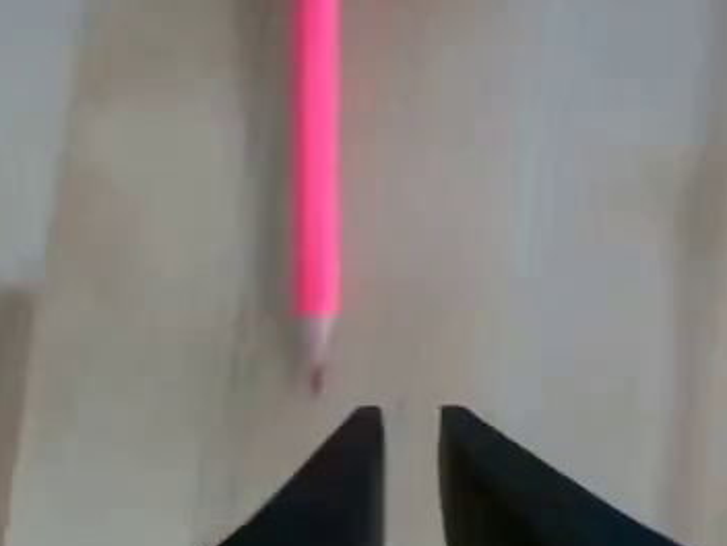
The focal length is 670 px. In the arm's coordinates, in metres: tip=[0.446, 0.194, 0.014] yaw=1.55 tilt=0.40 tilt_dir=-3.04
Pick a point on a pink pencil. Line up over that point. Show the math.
Pink pencil: pixel (317, 203)
Going straight down, the gripper lands at: (419, 427)
Error right in the picture ≈ -0.018 m
Error up in the picture ≈ 0.040 m
Picture right, in the arm's axes = (cos(yaw), sin(yaw)) = (cos(1.55), sin(1.55)) = (0.021, 1.000)
Picture up, in the arm's axes = (-sin(yaw), cos(yaw)) = (-1.000, 0.021)
Move = error right × picture right + error up × picture up = -0.018 × (0.021, 1.000) + 0.040 × (-1.000, 0.021) = (-0.040, -0.017) m
New position = tip + move = (0.446, 0.194) + (-0.040, -0.017) = (0.406, 0.177) m
Distance to move = √((-0.040)² + (-0.017)²) = 0.043 m
Lined up before moving (within 0.02 m)? 0.043 ≥ 0.02, so no
